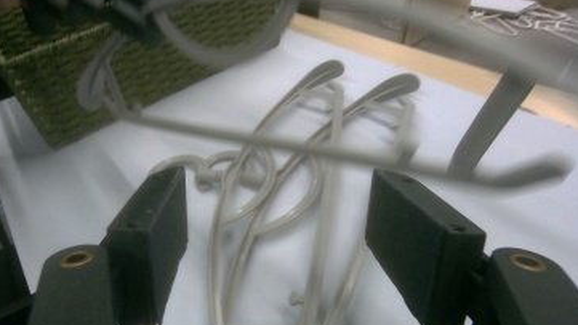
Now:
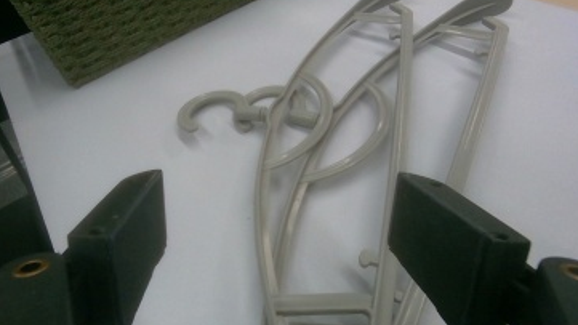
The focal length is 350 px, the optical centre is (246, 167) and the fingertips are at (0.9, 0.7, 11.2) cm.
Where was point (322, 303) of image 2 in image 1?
out of view
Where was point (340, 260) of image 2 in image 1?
[275, 300]
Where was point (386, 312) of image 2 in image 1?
out of view
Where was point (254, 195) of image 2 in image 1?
[209, 246]
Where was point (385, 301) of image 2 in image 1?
out of view
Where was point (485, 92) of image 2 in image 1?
[397, 157]
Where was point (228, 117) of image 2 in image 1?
[190, 178]
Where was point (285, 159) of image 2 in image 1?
[239, 213]
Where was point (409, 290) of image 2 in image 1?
[325, 323]
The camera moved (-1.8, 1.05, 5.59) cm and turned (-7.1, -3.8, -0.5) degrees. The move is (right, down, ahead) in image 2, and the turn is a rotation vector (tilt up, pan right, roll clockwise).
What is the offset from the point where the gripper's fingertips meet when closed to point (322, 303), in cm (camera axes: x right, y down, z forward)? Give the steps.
Same point in image 1: out of view, so can't triangulate
Depth ≈ 18.1 cm
Right of the camera = (x − centre x) × depth ÷ focal length = (322 − 246) × 18.1 ÷ 350 = 3.9 cm
Down from the camera = (y − centre y) × depth ÷ focal length = (303 − 167) × 18.1 ÷ 350 = 7.0 cm
From the fingertips = (right, down, depth) − fingertips = (3.9, 7.0, 18.1) − (0.9, 0.7, 11.2) = (3.0, 6.3, 6.9) cm
Between the fingers? no
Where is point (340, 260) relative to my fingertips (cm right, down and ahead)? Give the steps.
Same point in image 1: (275, 300)
Lens distortion: small
Without the rotation = (275, 300) rotated by (7.1, 3.8, 0.5) degrees = (296, 253)
Shift in x = 296 − 340 = -44 px
Pixels from centre = 296 − 246 = 50 px
Depth = (focal length × move right − pixels from centre × move ahead) ÷ shift = (350 × (-1.8) − 50 × 5.59) ÷ (-44) = (-630 − 279.5) ÷ (-44) = -909.5 ÷ (-44) = 20.7 cm
Right of the camera = (x − centre x) × depth ÷ focal length = (340 − 246) × 20.7 ÷ 350 = 5.6 cm
Down from the camera = (y − centre y) × depth ÷ focal length = (260 − 167) × 20.7 ÷ 350 = 5.5 cm
From the fingertips = (right, down, depth) − fingertips = (5.6, 5.5, 20.7) − (0.9, 0.7, 11.2) = (4.7, 4.8, 9.5) cm
Between the fingers? no
